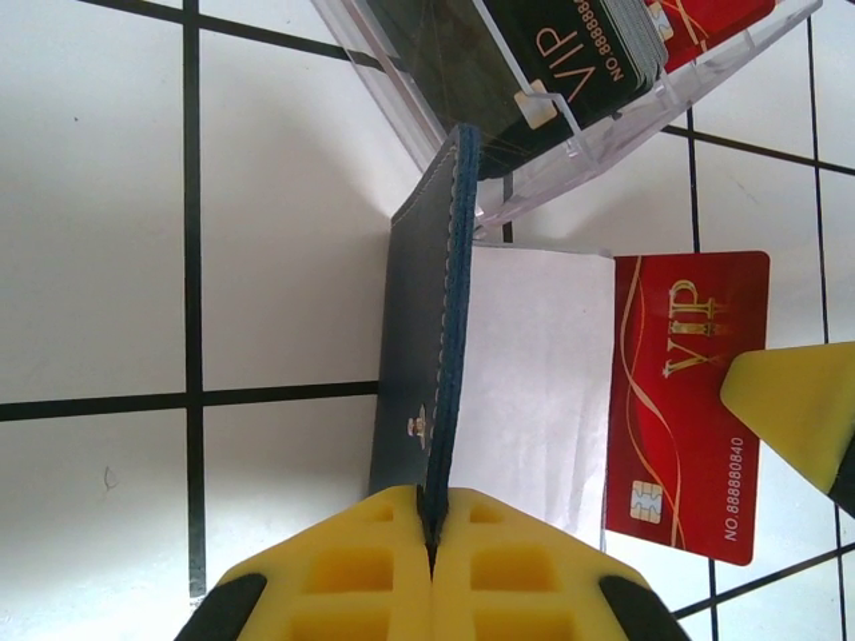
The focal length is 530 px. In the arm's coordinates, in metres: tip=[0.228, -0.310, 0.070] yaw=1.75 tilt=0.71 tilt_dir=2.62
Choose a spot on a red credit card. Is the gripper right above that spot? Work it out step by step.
Red credit card: at (681, 386)
Going straight down, the gripper lands at: (322, 457)
Error right in the image ≈ 0.093 m
Error up in the image ≈ 0.020 m
Image right, in the arm's axes = (cos(yaw), sin(yaw)) = (cos(1.75), sin(1.75)) = (-0.178, 0.984)
Image up, in the arm's axes = (-sin(yaw), cos(yaw)) = (-0.984, -0.178)
Move = error right × image right + error up × image up = 0.093 × (-0.178, 0.984) + 0.020 × (-0.984, -0.178) = (-0.036, 0.088) m
New position = tip + move = (0.228, -0.310) + (-0.036, 0.088) = (0.192, -0.222) m
Distance to move = √((-0.036)² + 0.088²) = 0.095 m
Lined up (within 0.02 m)? 0.095 ≥ 0.02, so no
